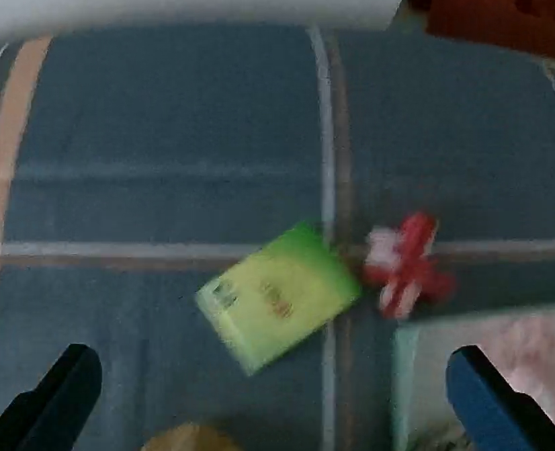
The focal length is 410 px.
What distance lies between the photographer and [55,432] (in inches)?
2.95

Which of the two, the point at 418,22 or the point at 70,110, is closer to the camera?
the point at 70,110

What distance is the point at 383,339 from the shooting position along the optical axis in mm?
205

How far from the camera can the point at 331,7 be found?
0.280m

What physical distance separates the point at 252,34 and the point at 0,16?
0.686ft

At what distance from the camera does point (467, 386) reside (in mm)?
94

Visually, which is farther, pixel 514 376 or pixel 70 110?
pixel 70 110

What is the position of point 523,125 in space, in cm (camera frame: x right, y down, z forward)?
(17.5, -7.2, 25.0)

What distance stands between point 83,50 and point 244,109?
124mm

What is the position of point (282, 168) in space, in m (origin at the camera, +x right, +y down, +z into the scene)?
(0.003, -0.031, 0.226)

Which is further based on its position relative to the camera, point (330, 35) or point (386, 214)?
point (330, 35)

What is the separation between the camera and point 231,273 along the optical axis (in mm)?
188

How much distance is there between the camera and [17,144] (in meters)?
0.218

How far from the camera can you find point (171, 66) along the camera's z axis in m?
0.240

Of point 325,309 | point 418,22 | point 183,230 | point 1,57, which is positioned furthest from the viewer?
point 418,22

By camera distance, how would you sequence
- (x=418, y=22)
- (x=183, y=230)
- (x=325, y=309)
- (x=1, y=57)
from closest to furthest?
(x=325, y=309) → (x=183, y=230) → (x=1, y=57) → (x=418, y=22)

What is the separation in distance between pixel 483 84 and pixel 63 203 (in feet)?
0.939

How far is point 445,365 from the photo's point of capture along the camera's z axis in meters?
0.198

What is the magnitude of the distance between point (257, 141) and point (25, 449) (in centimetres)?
19.5

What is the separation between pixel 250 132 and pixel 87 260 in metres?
0.116

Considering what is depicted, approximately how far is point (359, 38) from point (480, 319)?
0.195 meters

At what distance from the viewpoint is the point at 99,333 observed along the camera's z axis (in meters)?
0.194

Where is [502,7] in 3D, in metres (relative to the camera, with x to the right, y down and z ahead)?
(0.215, -0.208, 0.312)
